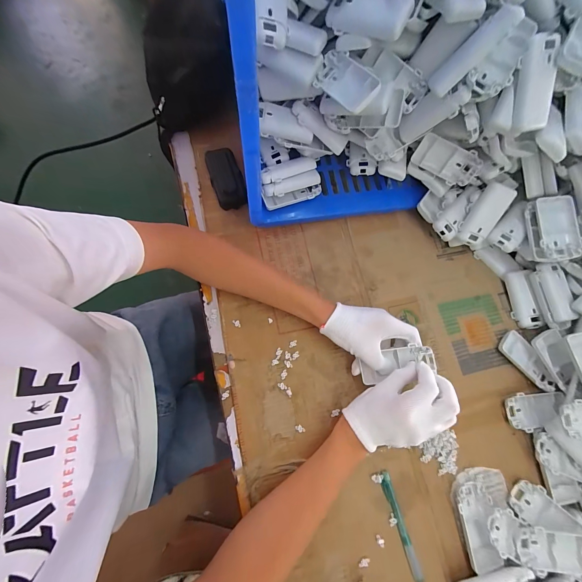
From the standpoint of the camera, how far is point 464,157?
40.4cm

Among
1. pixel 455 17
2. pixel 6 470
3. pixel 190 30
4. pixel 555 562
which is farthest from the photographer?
pixel 190 30

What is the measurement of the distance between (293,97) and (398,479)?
0.554m

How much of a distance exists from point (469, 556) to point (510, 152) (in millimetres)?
522

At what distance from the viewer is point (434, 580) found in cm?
34.5

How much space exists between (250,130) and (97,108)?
162.8cm

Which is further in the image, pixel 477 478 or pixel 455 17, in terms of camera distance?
pixel 477 478

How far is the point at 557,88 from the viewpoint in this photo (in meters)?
0.346

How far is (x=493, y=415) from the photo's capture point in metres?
0.404

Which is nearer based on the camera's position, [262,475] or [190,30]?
[262,475]

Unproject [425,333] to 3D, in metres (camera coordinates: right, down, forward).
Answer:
(0.213, 0.068, 0.432)

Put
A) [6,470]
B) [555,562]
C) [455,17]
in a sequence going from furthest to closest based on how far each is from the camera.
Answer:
[555,562], [455,17], [6,470]

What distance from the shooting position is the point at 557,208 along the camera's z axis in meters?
0.404

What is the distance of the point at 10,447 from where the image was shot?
22.6cm

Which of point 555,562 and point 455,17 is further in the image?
point 555,562

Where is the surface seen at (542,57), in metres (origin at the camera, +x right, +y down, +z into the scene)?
(0.276, -0.257, 0.300)

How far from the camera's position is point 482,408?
0.405 m

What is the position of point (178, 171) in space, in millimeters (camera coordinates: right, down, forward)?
(-200, -213, 487)

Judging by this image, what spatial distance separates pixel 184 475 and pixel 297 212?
0.512 meters

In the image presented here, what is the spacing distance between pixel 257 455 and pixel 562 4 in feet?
2.119

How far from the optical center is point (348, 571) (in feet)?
1.126

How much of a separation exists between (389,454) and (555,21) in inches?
22.28

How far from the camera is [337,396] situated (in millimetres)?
401
